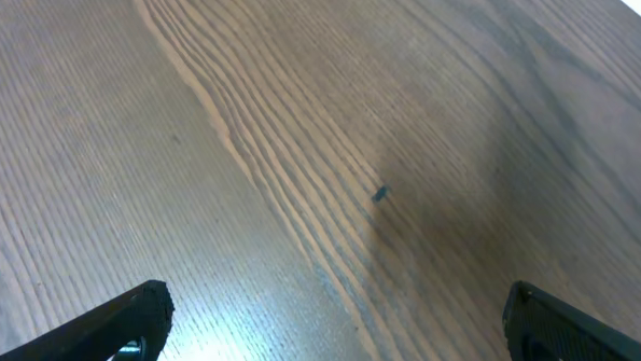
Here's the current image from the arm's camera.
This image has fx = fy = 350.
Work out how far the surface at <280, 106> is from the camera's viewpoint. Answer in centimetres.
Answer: 29.4
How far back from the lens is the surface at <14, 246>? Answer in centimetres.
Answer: 26.9
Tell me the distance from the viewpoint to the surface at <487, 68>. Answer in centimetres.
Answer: 29.5
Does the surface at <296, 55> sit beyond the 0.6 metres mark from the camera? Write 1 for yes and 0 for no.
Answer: 0
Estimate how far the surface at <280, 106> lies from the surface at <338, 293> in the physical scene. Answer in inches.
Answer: 6.2
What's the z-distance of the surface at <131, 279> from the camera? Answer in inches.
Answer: 10.2
